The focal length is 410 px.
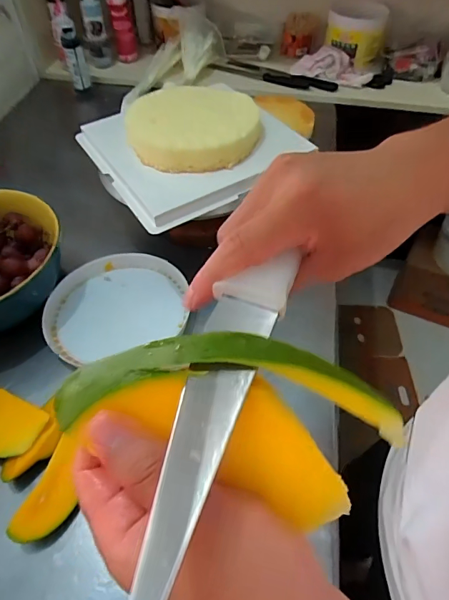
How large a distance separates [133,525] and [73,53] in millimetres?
1058

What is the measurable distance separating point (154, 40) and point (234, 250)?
117.4 centimetres

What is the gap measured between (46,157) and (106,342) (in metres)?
0.535

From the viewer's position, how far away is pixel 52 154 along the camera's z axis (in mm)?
970

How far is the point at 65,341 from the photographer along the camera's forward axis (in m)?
0.633

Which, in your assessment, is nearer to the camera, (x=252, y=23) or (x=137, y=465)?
(x=137, y=465)

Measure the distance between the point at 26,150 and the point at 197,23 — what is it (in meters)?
0.502

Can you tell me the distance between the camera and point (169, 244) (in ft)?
2.163

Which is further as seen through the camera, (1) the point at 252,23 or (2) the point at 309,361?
(1) the point at 252,23

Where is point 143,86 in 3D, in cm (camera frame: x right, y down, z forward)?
(-20.1, -52.7, 102.3)

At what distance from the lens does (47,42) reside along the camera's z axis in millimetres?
1011

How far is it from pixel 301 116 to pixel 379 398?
0.900m

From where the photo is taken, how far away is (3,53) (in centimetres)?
92.0

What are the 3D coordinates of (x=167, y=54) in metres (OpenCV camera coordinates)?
(-0.143, -0.618, 1.042)

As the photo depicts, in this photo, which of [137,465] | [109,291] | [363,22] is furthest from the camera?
[363,22]

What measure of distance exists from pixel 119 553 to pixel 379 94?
1.131m

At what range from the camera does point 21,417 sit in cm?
48.1

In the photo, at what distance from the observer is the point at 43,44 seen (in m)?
1.005

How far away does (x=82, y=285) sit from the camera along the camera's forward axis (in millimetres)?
633

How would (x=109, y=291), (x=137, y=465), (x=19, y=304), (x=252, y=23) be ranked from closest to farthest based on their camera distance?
(x=137, y=465)
(x=19, y=304)
(x=109, y=291)
(x=252, y=23)

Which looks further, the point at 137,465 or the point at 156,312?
the point at 156,312

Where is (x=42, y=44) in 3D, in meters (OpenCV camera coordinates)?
(-0.442, -0.619, 1.003)

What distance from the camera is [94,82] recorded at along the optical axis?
104.8 cm
